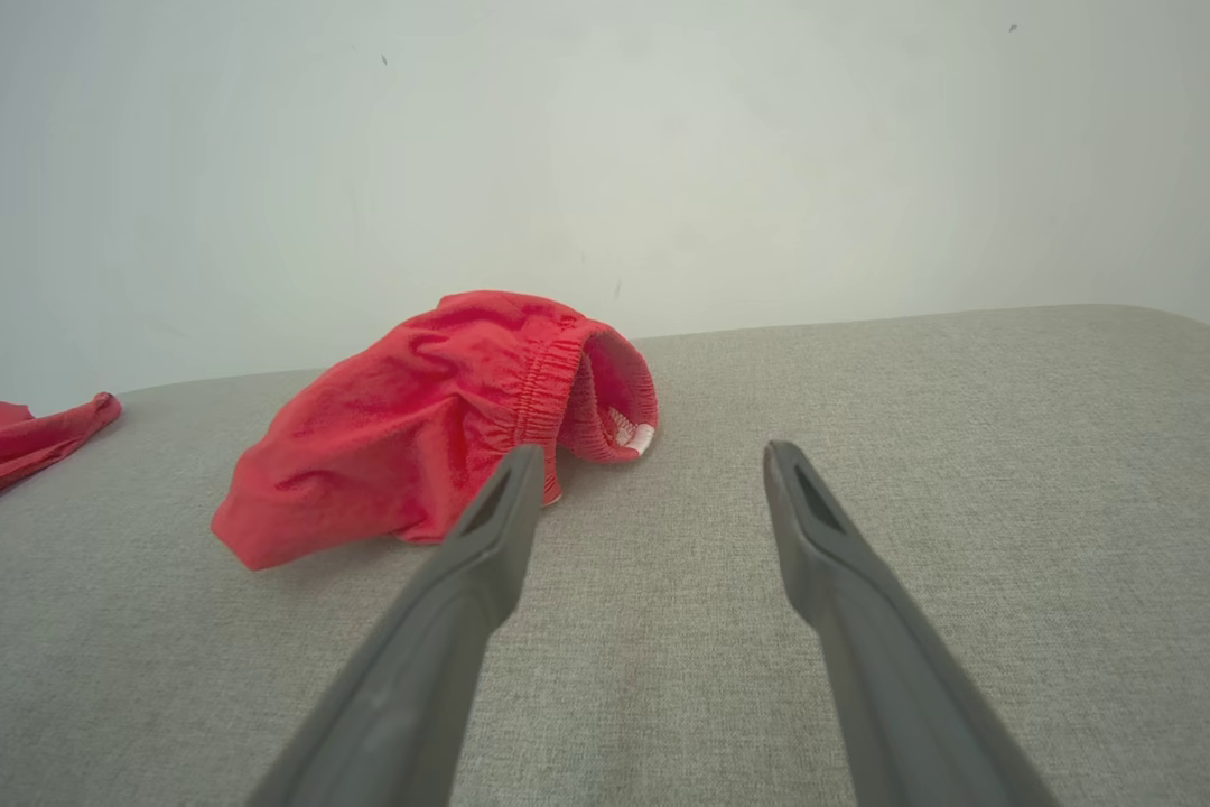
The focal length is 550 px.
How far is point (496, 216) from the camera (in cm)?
58.7
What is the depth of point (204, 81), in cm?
54.1
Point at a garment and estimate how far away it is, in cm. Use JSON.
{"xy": [500, 373], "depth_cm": 22.2}
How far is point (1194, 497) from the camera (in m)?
0.23
